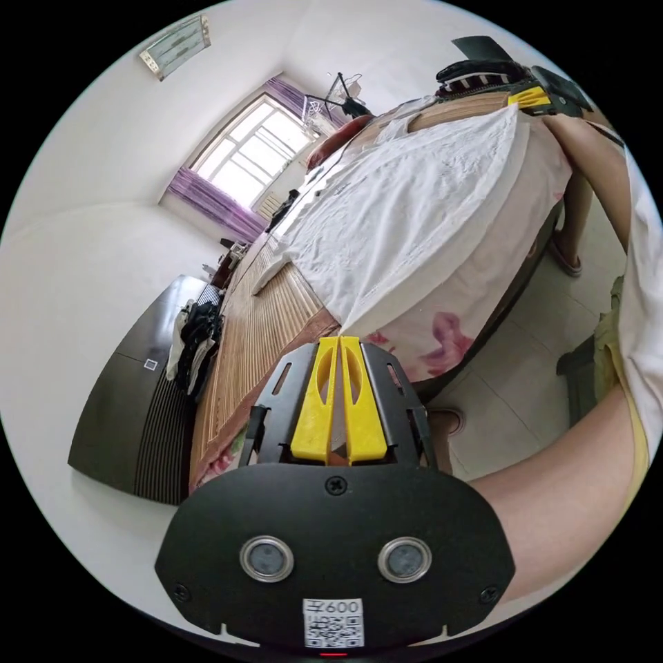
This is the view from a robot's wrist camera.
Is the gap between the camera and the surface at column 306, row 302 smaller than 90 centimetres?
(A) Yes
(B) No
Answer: A
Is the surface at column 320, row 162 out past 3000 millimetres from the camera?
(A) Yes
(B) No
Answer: B
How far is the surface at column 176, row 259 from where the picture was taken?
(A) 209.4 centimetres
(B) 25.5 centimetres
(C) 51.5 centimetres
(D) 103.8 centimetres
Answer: A
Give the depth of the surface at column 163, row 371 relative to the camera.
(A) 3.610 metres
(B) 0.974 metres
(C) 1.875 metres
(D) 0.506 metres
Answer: B
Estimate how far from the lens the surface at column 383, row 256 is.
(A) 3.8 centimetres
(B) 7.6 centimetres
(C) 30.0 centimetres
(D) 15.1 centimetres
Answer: C
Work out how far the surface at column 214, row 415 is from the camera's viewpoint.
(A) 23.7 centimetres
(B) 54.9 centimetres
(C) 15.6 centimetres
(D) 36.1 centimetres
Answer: B
